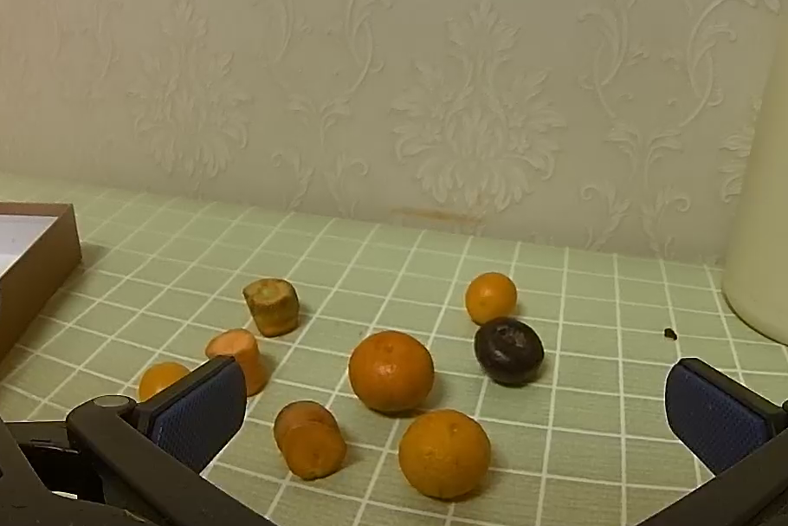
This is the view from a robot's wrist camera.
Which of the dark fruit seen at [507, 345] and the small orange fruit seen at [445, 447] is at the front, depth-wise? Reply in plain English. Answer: Out of the dark fruit seen at [507, 345] and the small orange fruit seen at [445, 447], closest to the camera is the small orange fruit.
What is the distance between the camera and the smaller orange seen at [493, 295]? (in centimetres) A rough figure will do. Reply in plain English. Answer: Looking through the camera, the smaller orange seen at [493, 295] is about 40 centimetres away.
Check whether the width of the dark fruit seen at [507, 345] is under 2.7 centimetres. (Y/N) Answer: N
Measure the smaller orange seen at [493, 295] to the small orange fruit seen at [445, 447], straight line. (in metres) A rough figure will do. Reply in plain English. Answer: The real-world distance between the smaller orange seen at [493, 295] and the small orange fruit seen at [445, 447] is approximately 0.15 metres.
